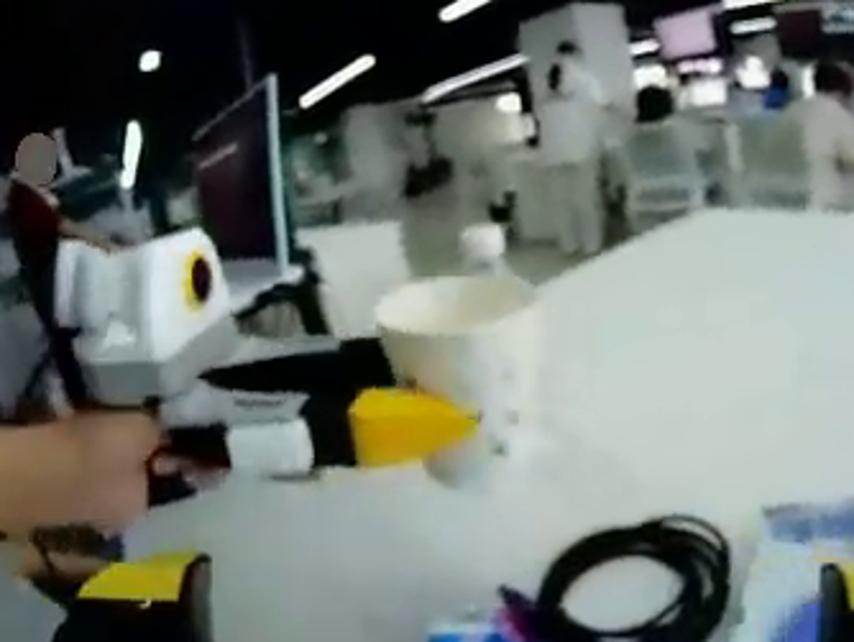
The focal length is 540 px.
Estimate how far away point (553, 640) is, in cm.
23.8
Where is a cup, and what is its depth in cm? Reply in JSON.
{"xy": [458, 336], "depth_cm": 20.2}
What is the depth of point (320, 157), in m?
5.43
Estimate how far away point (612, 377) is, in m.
0.52
